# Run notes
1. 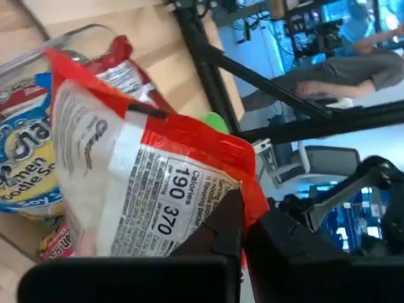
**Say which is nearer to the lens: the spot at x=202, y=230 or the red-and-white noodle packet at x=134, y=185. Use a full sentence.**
From the camera's viewpoint, the closer of the spot at x=202, y=230 and the red-and-white noodle packet at x=134, y=185 is the spot at x=202, y=230.

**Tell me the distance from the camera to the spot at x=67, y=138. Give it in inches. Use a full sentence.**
The depth at the spot at x=67, y=138 is 4.6 in.

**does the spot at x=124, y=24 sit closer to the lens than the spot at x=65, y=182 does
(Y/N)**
N

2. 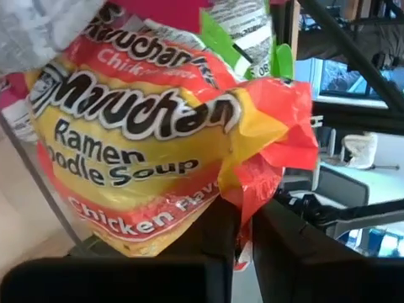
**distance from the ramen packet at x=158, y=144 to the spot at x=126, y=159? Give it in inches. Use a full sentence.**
A straight line from the ramen packet at x=158, y=144 to the spot at x=126, y=159 would be 0.5 in long.

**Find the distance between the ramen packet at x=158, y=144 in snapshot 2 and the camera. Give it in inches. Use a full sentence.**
The ramen packet at x=158, y=144 in snapshot 2 has a depth from the camera of 3.6 in.

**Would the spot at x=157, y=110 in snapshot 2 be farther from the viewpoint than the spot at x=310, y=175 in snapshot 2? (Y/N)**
N

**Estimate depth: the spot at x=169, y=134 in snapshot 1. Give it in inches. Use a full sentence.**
The distance between the camera and the spot at x=169, y=134 in snapshot 1 comes out to 4.3 in.

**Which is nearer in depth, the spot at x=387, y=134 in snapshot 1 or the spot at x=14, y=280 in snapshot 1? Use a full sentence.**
From the camera's viewpoint, the closer of the spot at x=387, y=134 in snapshot 1 and the spot at x=14, y=280 in snapshot 1 is the spot at x=14, y=280 in snapshot 1.

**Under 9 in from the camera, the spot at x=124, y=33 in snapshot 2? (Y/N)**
Y

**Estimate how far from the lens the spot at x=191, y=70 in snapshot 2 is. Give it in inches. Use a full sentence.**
The range from the camera to the spot at x=191, y=70 in snapshot 2 is 3.9 in.

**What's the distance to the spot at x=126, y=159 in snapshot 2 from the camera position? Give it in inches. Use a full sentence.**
The estimated depth of the spot at x=126, y=159 in snapshot 2 from the camera is 3.7 in.

